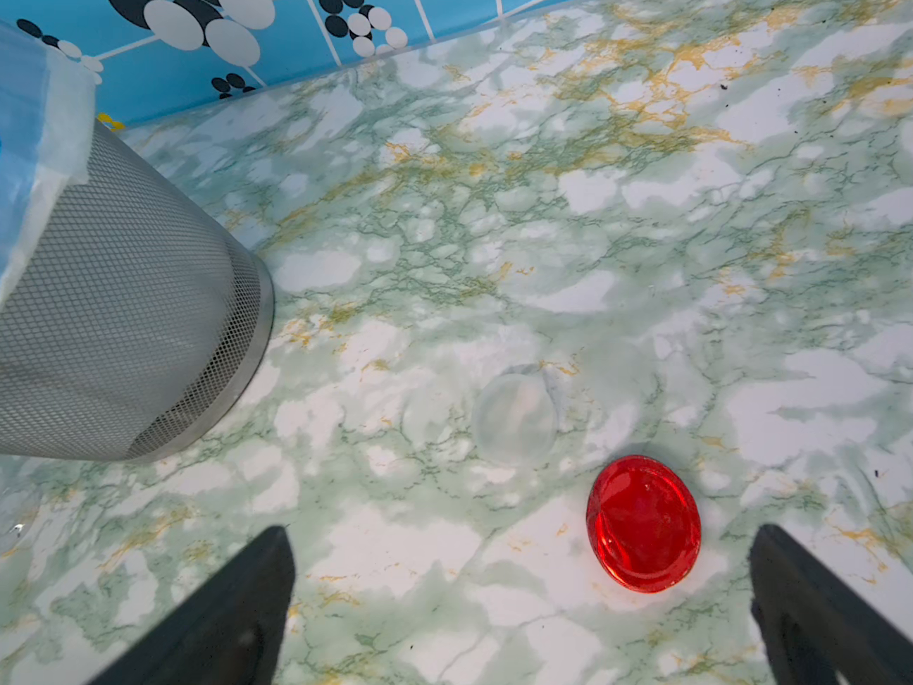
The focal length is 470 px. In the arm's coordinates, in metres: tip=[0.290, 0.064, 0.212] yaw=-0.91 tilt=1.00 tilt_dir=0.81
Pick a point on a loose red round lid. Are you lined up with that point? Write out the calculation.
Loose red round lid: pixel (645, 523)
Spot straight below the gripper: (591, 568)
Offset right in the image ≈ 0.032 m
Offset up in the image ≈ 0.020 m
Image right, in the arm's axes = (cos(yaw), sin(yaw)) = (cos(-0.91), sin(-0.91)) = (0.614, -0.790)
Image up, in the arm's axes = (-sin(yaw), cos(yaw)) = (0.790, 0.614)
Move = offset right × image right + offset up × image up = 0.032 × (0.614, -0.790) + 0.020 × (0.790, 0.614) = (0.035, -0.013) m
Target = tip + move = (0.290, 0.064) + (0.035, -0.013) = (0.325, 0.051) m
Distance to move = √(0.035² + (-0.013)²) = 0.037 m
Lined up (within 0.02 m)? 0.037 ≥ 0.02, so no
